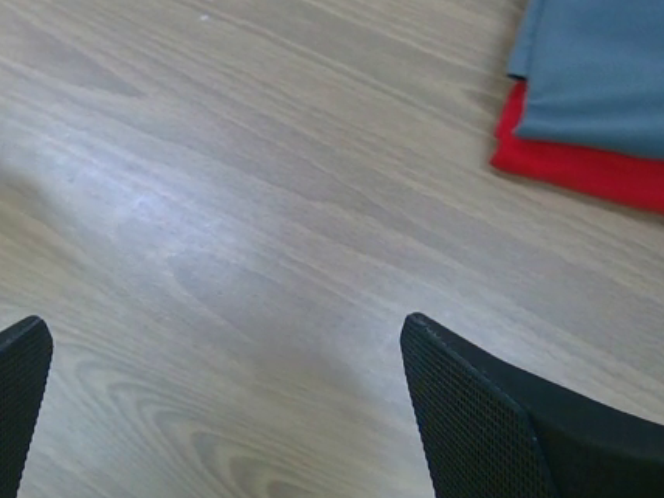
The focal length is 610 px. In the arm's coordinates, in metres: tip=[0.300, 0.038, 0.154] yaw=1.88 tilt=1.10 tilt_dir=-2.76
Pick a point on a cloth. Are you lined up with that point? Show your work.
Cloth: pixel (625, 47)
Spot straight below the gripper: (272, 356)
Error right in the picture ≈ 0.150 m
Error up in the picture ≈ 0.118 m
Picture right, in the arm's axes = (cos(yaw), sin(yaw)) = (cos(1.88), sin(1.88)) = (-0.304, 0.953)
Picture up, in the arm's axes = (-sin(yaw), cos(yaw)) = (-0.953, -0.304)
Move = error right × picture right + error up × picture up = 0.150 × (-0.304, 0.953) + 0.118 × (-0.953, -0.304) = (-0.158, 0.107) m
Goal = tip + move = (0.300, 0.038) + (-0.158, 0.107) = (0.142, 0.145) m
Length of the move = √((-0.158)² + 0.107²) = 0.191 m
Lined up (within 0.02 m)? 0.191 ≥ 0.02, so no
